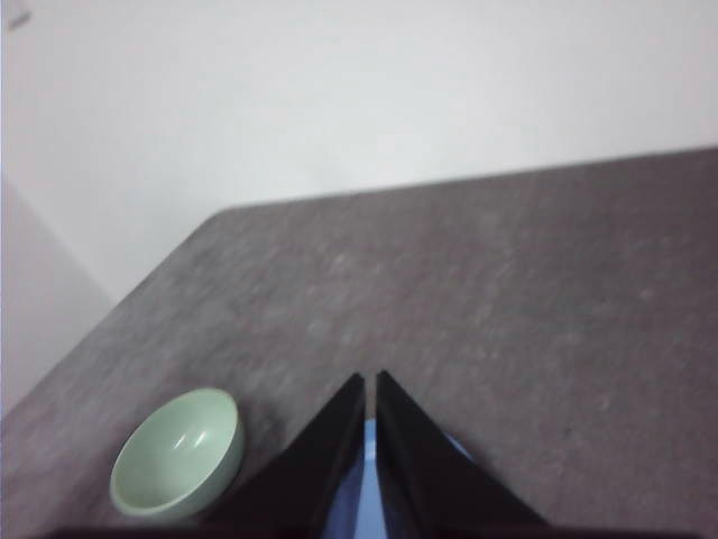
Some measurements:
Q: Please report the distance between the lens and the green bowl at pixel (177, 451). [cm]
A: 55.8
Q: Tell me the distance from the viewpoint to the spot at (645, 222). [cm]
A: 58.2
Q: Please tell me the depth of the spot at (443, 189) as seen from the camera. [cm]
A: 81.6
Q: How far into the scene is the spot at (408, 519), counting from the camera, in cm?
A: 8.1
